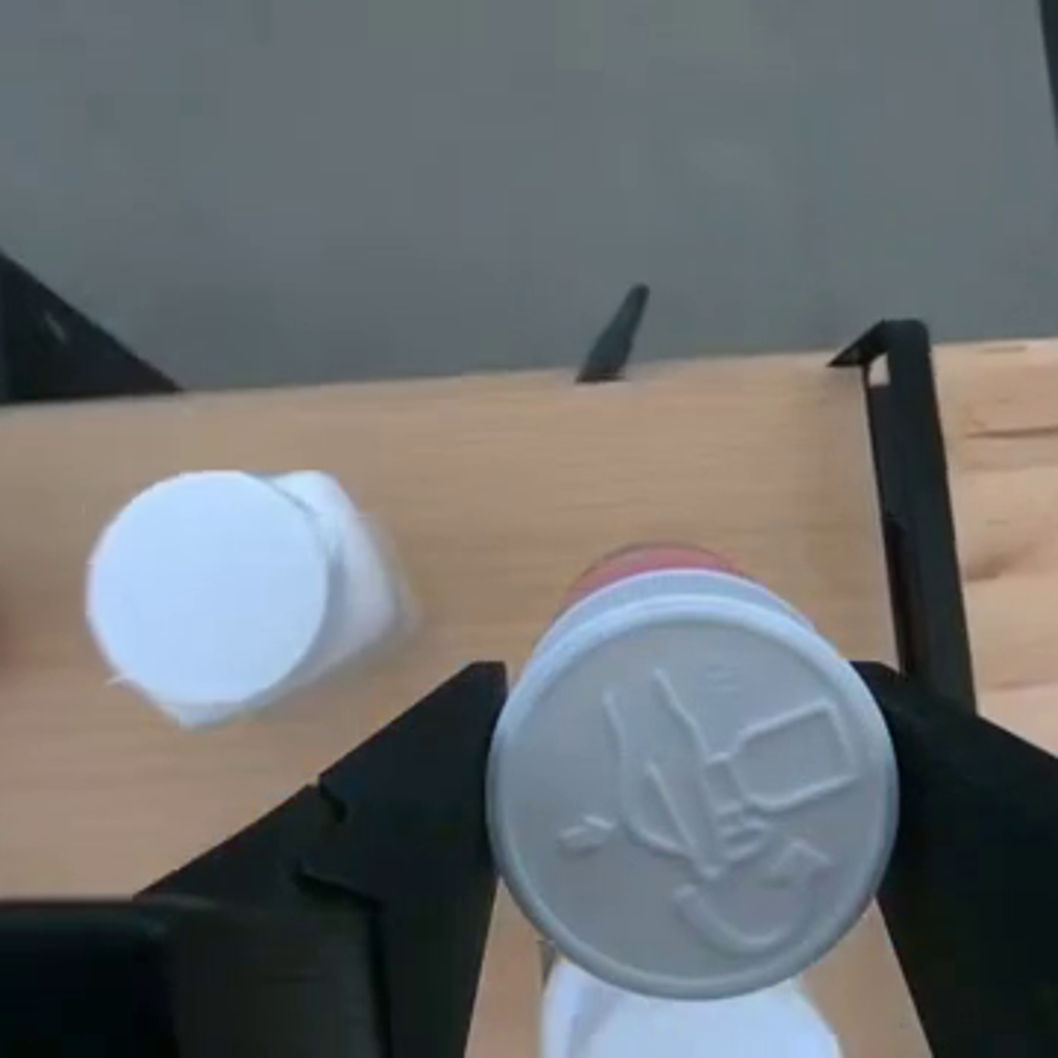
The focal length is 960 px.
(1) Going from the top of the image toward the bottom, which do you get to later: the white bottle at (221, 598) or the pale cap at (686, 780)?
Solution: The pale cap.
(2) Does reaching the white bottle at (221, 598) with the camera take a longer move than reaching the pale cap at (686, 780)?
Solution: Yes.
(3) If a sheet slid horizontally across the camera's lens and covered the pale cap at (686, 780) before the white bottle at (221, 598), which side did it come in from, left or right?
Solution: Right.
(4) Pulled directly away from the camera, would the white bottle at (221, 598) lead the way ahead of the pale cap at (686, 780)?
Solution: Yes.
(5) Coming at the white bottle at (221, 598) from the side opposite the pale cap at (686, 780): is that the left or right in the camera image?
Solution: Left.
